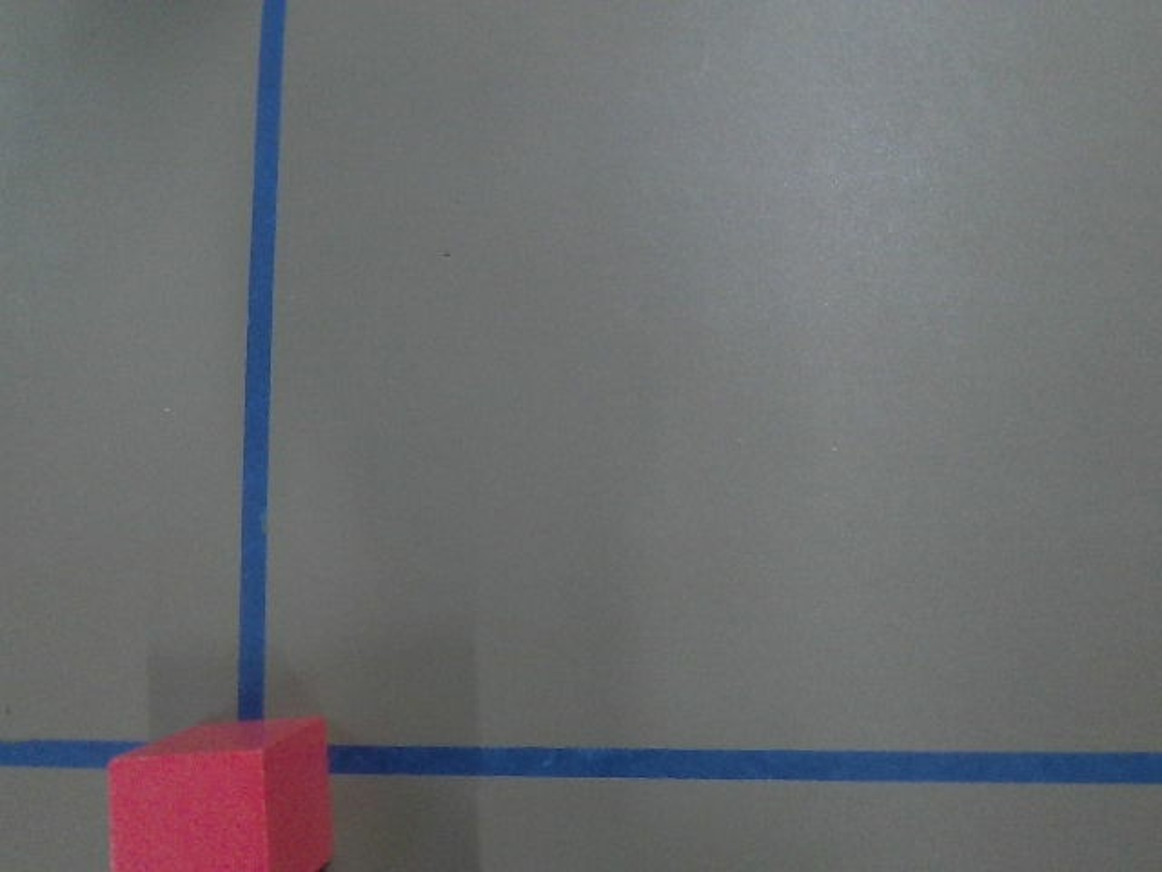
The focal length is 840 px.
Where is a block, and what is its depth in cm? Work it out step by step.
Pixel: (220, 798)
Edges: (109, 800), (329, 794)
Size in pixels = √((329 − 109)² + (800 − 794)²) = 220 px
True size ≈ 6.9 cm
Depth = focal length × true size / size in pixels = 840 × 6.9 / 220 = 26.3 cm
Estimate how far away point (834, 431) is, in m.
0.301
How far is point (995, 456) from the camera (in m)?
0.294
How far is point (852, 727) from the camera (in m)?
0.287
